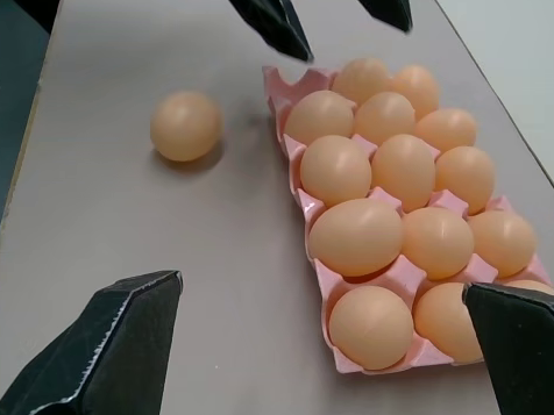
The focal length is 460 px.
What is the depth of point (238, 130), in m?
0.321
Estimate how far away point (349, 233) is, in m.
0.226
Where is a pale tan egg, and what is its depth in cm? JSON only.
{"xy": [370, 327], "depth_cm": 20.1}
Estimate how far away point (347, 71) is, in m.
0.327
